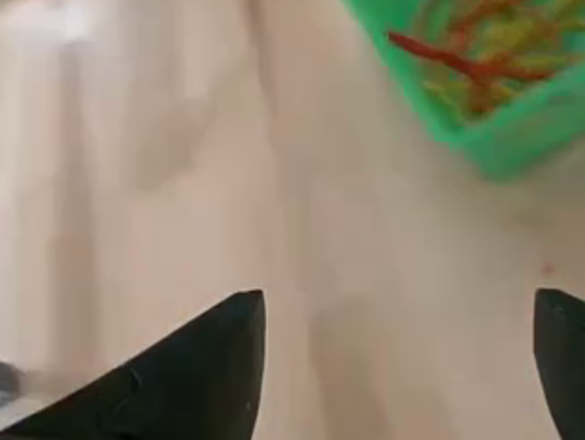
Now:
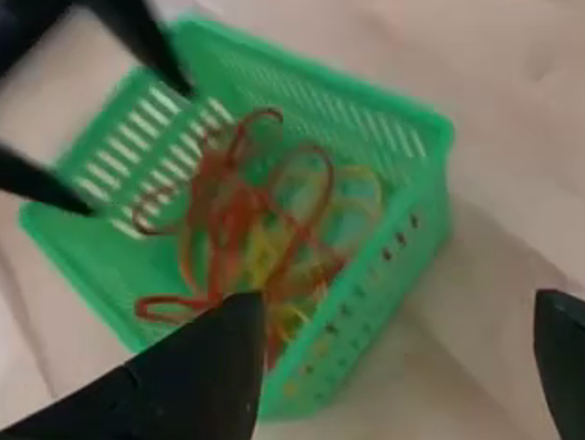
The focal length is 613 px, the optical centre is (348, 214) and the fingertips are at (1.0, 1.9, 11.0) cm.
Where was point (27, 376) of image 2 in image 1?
[246, 76]
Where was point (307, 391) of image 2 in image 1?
[498, 156]
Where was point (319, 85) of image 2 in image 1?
out of view
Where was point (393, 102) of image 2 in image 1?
out of view
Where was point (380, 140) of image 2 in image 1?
out of view
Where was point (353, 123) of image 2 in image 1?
out of view
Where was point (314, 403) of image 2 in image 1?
[500, 169]
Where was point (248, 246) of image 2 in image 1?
[484, 28]
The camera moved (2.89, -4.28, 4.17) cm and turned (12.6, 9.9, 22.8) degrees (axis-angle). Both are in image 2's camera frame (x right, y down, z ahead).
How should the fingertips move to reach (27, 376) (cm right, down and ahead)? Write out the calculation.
In image 1: (246, 76)
Lens distortion: small
With the camera's turn undone = (246, 76) rotated by (-12.6, -9.9, -22.8) degrees = (117, 279)
Disparity in y = 279 − 376 = -97 px
Pixels from centre = 279 − 214 = 65 px
Depth = (focal length × move down − pixels from centre × move ahead) ÷ disparity = (613 × (-4.28) − 65 × 4.17) ÷ (-97) = (-2623.64 − 271.05) ÷ (-97) = -2894.69 ÷ (-97) = 29.8 cm
Right of the camera ≈ -15.8 cm
Down from the camera ≈ 7.9 cm
Offset = (right, down, depth) − fingertips = (-15.8, 7.9, 29.8) − (1.0, 1.9, 11.0) = (-16.8, 6.0, 18.8) cm
Between the fingers? no
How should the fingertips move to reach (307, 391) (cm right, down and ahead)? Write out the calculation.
In image 1: (498, 156)
Lens distortion: small
With the camera's turn undone = (498, 156) rotated by (-12.6, -9.9, -22.8) degrees = (384, 256)
Disparity in y = 256 − 391 = -135 px
Pixels from centre = 256 − 214 = 42 px
Depth = (focal length × move down − pixels from centre × move ahead) ÷ disparity = (613 × (-4.28) − 42 × 4.17) ÷ (-135) = (-2623.64 − 175.14) ÷ (-135) = -2798.78 ÷ (-135) = 20.7 cm
Right of the camera = (x − centre x) × depth ÷ focal length = (307 − 348) × 20.7 ÷ 613 = -1.4 cm
Down from the camera = (y − centre y) × depth ÷ focal length = (391 − 214) × 20.7 ÷ 613 = 6.0 cm
Offset = (right, down, depth) − fingertips = (-1.4, 6.0, 20.7) − (1.0, 1.9, 11.0) = (-2.4, 4.1, 9.7) cm
Between the fingers? no
